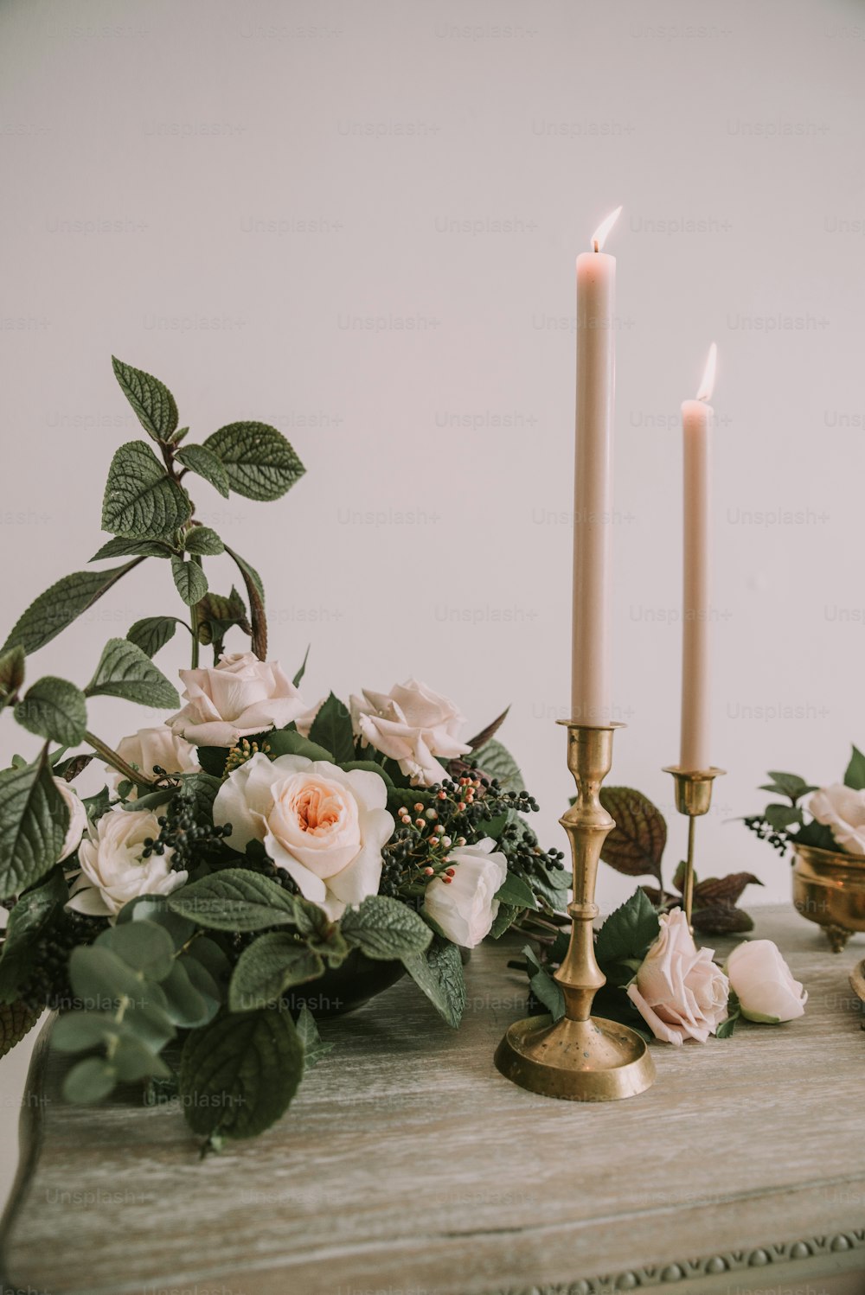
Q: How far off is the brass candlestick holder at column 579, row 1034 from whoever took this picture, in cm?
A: That's 64.8 cm.
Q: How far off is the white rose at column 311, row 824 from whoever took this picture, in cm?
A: That's 64.0 cm.
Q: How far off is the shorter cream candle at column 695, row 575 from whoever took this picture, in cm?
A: That's 78.6 cm.
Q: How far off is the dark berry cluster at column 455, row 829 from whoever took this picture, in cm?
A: That's 70.8 cm.
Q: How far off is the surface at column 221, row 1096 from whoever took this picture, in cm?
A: That's 58.0 cm.
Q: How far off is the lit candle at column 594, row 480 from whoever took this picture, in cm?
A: That's 61.5 cm.
